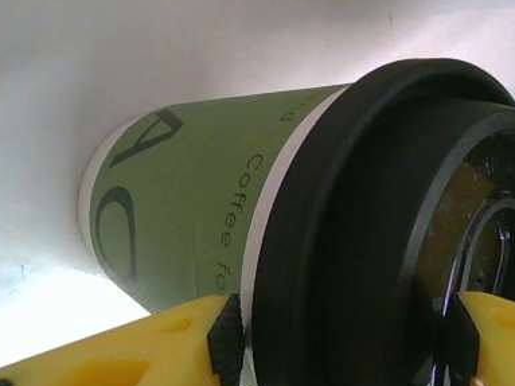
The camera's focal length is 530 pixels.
What would it take, sideways and vertically, for the arm to point at the black lid near x=359, y=246, in cm? -> 0 centimetres to the right / 2 centimetres up
